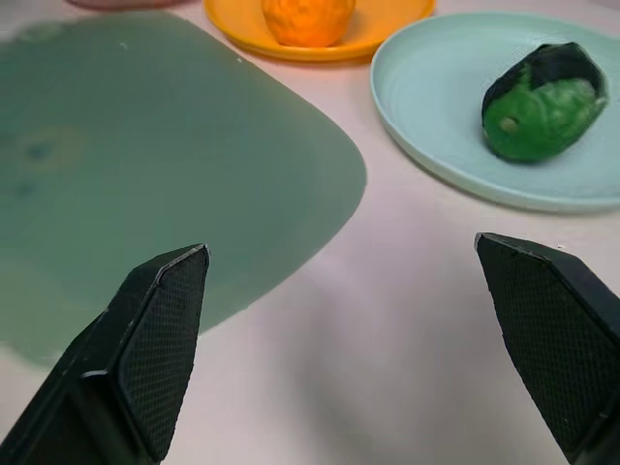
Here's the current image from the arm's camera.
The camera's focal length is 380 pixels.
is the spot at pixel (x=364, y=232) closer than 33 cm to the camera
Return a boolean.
true
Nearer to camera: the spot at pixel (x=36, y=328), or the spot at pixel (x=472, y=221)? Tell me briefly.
The spot at pixel (x=36, y=328) is closest.
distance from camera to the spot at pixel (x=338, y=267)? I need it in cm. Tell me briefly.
Depth: 18.2 cm.
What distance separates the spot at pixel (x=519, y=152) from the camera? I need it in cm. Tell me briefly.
The spot at pixel (x=519, y=152) sits about 21.1 cm away.
